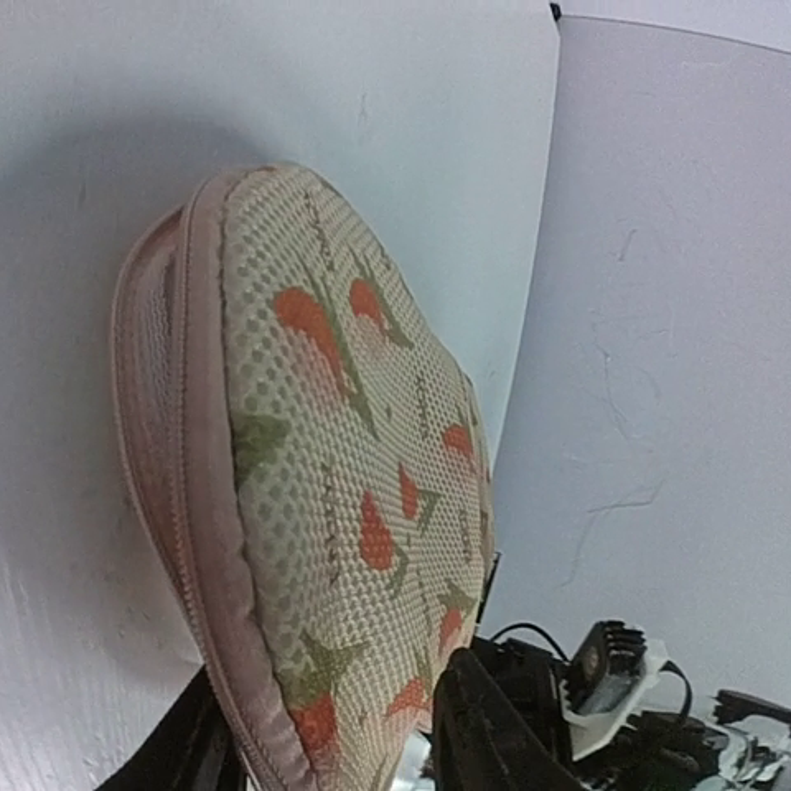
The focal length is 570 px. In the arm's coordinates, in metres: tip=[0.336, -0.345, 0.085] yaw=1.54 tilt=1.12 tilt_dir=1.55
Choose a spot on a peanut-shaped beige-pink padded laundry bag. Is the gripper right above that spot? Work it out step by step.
Peanut-shaped beige-pink padded laundry bag: pixel (305, 452)
Spot straight below the gripper: (343, 677)
Gap right in the image ≈ 0.012 m (as if seen from straight overhead; perspective puts the point's pixel left of the landing spot)
Gap up in the image ≈ 0.038 m
Image right, in the arm's axes = (cos(yaw), sin(yaw)) = (cos(1.54), sin(1.54)) = (0.031, 1.000)
Image up, in the arm's axes = (-sin(yaw), cos(yaw)) = (-1.000, 0.031)
Move = gap right × image right + gap up × image up = 0.012 × (0.031, 1.000) + 0.038 × (-1.000, 0.031) = (-0.038, 0.013) m
Target = tip + move = (0.336, -0.345) + (-0.038, 0.013) = (0.298, -0.332) m
Distance to move = √((-0.038)² + 0.013²) = 0.040 m
Lined up (within 0.02 m)? 0.040 ≥ 0.02, so no
